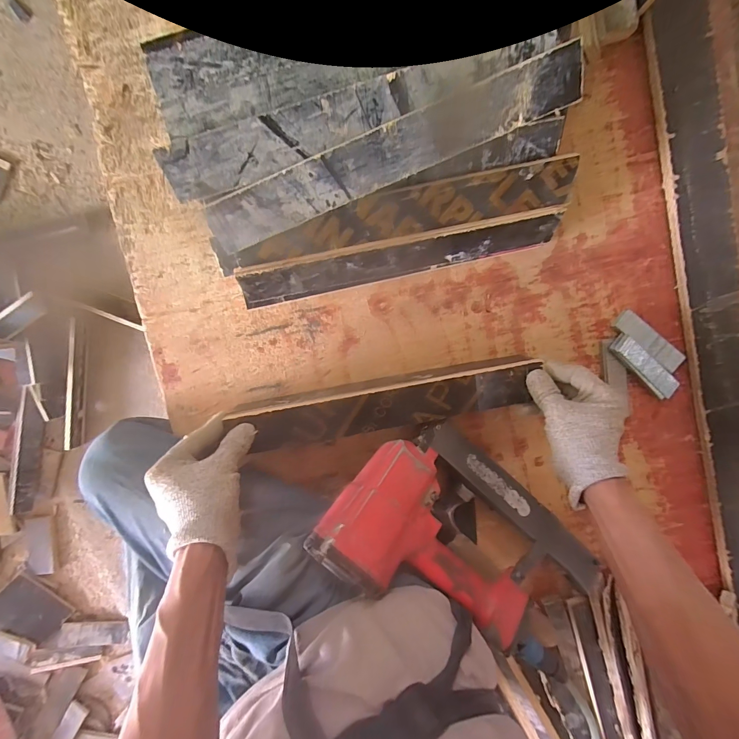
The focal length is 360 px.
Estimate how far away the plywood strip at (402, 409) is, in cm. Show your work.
Opposite edges: (224, 423), (539, 367)
Physical size ≈ 37.3 cm
Size in pixels = √((539 - 224)² + (423 - 367)²) = 320 px
Distance from the camera = focal length × physical size / size in pixels = 360 × 37.3 / 320 = 42.0 cm
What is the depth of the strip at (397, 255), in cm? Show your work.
Opposite edges: (242, 291), (559, 224)
Physical size ≈ 37.2 cm
Size in pixels = √((559 - 242)² + (291 - 224)²) = 324 px
Distance from the camera = focal length × physical size / size in pixels = 360 × 37.2 / 324 = 41.3 cm
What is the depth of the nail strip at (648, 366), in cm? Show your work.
Opposite edges: (614, 338), (673, 394)
Physical size ≈ 10.3 cm
Size in pixels = √((673 - 614)² + (394 - 338)²) = 81 px
Distance from the camera = focal length × physical size / size in pixels = 360 × 10.3 / 81 = 45.8 cm
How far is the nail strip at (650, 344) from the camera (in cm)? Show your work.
Opposite edges: (618, 315), (681, 364)
Physical size ≈ 10.3 cm
Size in pixels = √((681 - 618)² + (364 - 315)²) = 80 px
Distance from the camera = focal length × physical size / size in pixels = 360 × 10.3 / 80 = 46.4 cm
